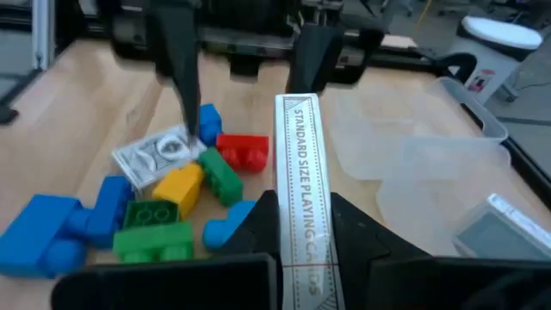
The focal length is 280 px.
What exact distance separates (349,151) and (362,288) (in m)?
0.310

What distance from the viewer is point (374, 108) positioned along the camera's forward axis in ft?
1.574

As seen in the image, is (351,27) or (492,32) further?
(492,32)

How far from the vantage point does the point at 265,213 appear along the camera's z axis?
0.084 m

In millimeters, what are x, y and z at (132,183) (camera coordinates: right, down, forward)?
(-152, 29, 291)

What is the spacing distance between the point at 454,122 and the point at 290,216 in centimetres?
50.1

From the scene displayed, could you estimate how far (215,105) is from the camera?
1.411ft

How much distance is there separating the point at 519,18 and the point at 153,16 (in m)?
2.972

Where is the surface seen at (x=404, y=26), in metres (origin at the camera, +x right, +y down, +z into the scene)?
(1.403, -1.434, 3.047)

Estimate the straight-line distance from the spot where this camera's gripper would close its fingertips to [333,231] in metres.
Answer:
0.027

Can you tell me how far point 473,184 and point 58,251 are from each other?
476 mm

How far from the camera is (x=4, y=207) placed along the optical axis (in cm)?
27.4

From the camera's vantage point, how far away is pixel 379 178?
367 millimetres

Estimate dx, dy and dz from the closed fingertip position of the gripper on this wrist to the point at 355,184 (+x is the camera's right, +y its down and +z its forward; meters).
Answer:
(0.089, 0.018, 0.247)

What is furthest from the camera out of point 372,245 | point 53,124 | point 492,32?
point 492,32

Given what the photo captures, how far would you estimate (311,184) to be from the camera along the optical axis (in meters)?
0.098

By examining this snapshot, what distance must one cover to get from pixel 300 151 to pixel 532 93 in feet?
11.219

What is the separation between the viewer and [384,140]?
0.321 meters

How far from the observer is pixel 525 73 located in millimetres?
2801

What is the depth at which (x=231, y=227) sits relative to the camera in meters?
0.257

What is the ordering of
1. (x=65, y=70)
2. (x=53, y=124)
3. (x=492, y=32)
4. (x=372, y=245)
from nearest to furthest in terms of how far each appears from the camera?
(x=372, y=245), (x=53, y=124), (x=65, y=70), (x=492, y=32)

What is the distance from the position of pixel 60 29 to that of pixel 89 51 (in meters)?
0.053

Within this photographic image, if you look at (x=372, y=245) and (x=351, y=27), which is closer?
(x=372, y=245)

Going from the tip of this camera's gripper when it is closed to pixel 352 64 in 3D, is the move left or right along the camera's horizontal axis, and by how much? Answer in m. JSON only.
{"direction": "right", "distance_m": 0.045}

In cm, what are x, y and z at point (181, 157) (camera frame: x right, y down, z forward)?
(-11.1, 0.1, 32.1)

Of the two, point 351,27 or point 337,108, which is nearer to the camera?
point 351,27

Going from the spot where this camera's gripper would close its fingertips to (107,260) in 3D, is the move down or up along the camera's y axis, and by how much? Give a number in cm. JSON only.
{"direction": "down", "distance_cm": 7.7}
